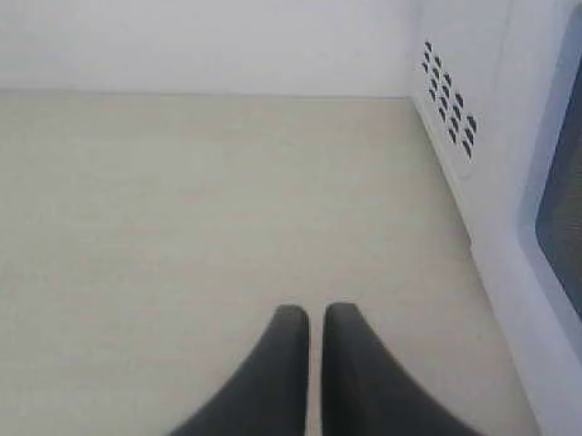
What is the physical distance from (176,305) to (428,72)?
1.034 ft

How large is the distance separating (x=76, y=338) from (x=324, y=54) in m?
0.37

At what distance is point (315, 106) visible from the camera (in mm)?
631

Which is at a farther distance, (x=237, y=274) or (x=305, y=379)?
(x=237, y=274)

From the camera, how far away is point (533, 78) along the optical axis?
1.060ft

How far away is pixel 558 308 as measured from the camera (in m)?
0.30

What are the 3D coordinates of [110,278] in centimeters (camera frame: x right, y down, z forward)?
(-11.7, 3.9, 41.3)

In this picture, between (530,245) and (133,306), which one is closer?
(530,245)

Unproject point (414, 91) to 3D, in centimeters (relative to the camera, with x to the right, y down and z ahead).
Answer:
(12.2, -12.5, 60.7)

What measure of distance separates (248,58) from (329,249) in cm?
26.8

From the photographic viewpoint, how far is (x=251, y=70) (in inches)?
24.70

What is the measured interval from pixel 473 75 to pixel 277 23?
239 millimetres

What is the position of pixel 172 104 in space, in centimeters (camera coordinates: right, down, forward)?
(-11.9, -11.5, 63.5)

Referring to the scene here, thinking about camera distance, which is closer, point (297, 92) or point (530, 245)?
point (530, 245)

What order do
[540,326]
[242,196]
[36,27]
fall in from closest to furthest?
1. [540,326]
2. [242,196]
3. [36,27]

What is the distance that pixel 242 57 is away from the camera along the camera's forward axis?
619mm

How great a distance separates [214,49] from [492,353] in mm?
405

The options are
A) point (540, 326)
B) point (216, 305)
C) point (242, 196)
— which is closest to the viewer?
point (540, 326)

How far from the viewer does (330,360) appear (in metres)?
0.10

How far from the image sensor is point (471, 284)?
401mm

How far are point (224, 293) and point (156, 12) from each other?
323 millimetres

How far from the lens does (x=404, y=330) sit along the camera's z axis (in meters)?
0.37

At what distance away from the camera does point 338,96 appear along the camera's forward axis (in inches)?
25.31
